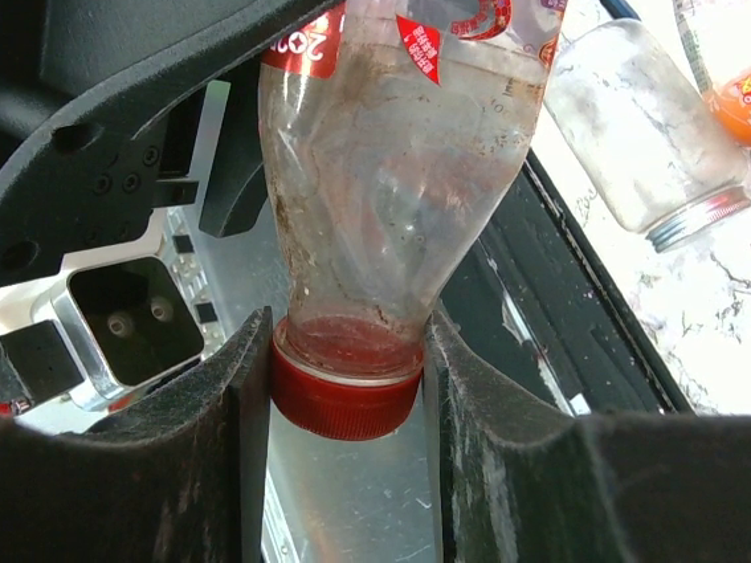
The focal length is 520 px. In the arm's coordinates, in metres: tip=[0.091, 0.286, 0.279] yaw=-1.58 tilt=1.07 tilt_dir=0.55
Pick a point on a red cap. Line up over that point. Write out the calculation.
Red cap: pixel (345, 398)
Spot straight below the gripper: (653, 264)
Offset right in the picture ≈ 0.020 m, after correcting for the viewing angle (in raw pixels, the point is left of the landing spot)
Offset up in the picture ≈ -0.014 m
Picture right, in the arm's axes = (cos(yaw), sin(yaw)) = (cos(-1.58), sin(-1.58)) = (-0.009, -1.000)
Picture up, in the arm's axes = (-sin(yaw), cos(yaw)) = (1.000, -0.009)
Move = offset right × picture right + offset up × picture up = 0.020 × (-0.009, -1.000) + (-0.014) × (1.000, -0.009) = (-0.014, -0.020) m
Goal = tip + move = (0.091, 0.286) + (-0.014, -0.020) = (0.077, 0.266) m
Distance to move = √((-0.014)² + (-0.020)²) = 0.024 m
Lined up before moving (within 0.02 m)? 0.024 ≥ 0.02, so no
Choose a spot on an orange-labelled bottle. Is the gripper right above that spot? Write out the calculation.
Orange-labelled bottle: pixel (745, 19)
Spot straight below the gripper: (653, 264)
Offset right in the picture ≈ 0.062 m
Offset up in the picture ≈ 0.124 m
Picture right, in the arm's axes = (cos(yaw), sin(yaw)) = (cos(-1.58), sin(-1.58)) = (-0.009, -1.000)
Picture up, in the arm's axes = (-sin(yaw), cos(yaw)) = (1.000, -0.009)
Move = offset right × picture right + offset up × picture up = 0.062 × (-0.009, -1.000) + 0.124 × (1.000, -0.009) = (0.123, -0.063) m
Goal = tip + move = (0.091, 0.286) + (0.123, -0.063) = (0.214, 0.223) m
Distance to move = √(0.123² + (-0.063)²) = 0.138 m
Lined up (within 0.02 m)? 0.138 ≥ 0.02, so no
